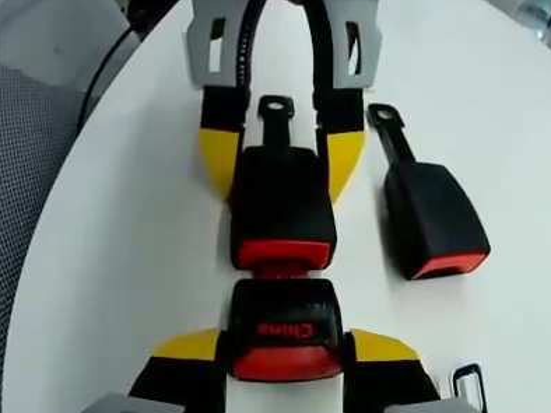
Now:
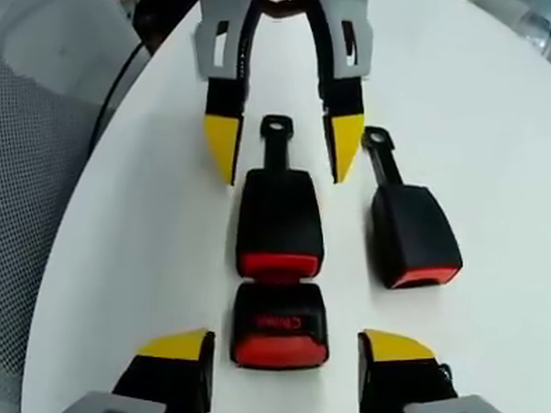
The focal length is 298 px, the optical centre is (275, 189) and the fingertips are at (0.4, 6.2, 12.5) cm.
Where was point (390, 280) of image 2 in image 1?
[410, 270]
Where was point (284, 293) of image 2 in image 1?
[288, 292]
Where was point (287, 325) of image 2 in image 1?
[295, 333]
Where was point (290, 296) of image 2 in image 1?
[297, 293]
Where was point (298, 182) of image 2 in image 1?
[302, 159]
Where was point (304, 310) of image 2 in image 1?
[313, 313]
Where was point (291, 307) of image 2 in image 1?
[298, 310]
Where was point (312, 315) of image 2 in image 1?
[324, 320]
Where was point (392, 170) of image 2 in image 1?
[403, 148]
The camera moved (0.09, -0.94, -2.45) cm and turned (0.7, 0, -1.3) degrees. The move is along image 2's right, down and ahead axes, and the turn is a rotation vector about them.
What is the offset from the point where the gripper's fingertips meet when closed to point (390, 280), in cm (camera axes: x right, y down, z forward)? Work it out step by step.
Match in image 1: (410, 270)
Lens distortion: too large to triangulate
Depth ~ 17.0 cm
Right of the camera ~ 7.2 cm
Down from the camera ~ 5.7 cm
From the fingertips = (right, down, depth) - fingertips = (7.2, 5.7, 17.0) - (0.4, 6.2, 12.5) = (6.8, -0.5, 4.5) cm
Between the fingers? no
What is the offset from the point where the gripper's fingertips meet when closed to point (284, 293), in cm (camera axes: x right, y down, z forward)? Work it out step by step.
Match in image 1: (288, 292)
Lens distortion: small
Without the rotation = (288, 292) rotated by (-0.7, 0, 1.3) degrees = (286, 296)
Shift in y = 296 - 293 = 3 px, too small to triangulate
Depth ~ 15.1 cm
Right of the camera ~ 0.5 cm
Down from the camera ~ 5.5 cm
From the fingertips = (right, down, depth) - fingertips = (0.5, 5.5, 15.1) - (0.4, 6.2, 12.5) = (0.1, -0.7, 2.6) cm
Between the fingers? no
